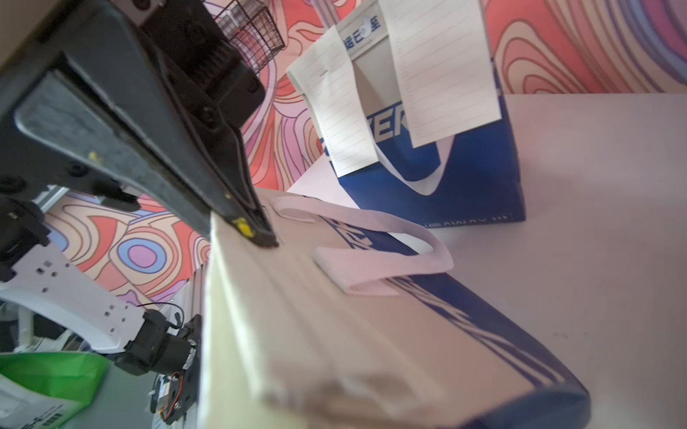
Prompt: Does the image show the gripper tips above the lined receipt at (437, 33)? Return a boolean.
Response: False.

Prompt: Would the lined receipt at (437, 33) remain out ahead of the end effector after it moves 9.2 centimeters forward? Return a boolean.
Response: True

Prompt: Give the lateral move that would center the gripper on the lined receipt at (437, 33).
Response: Right by 8.9 centimeters.

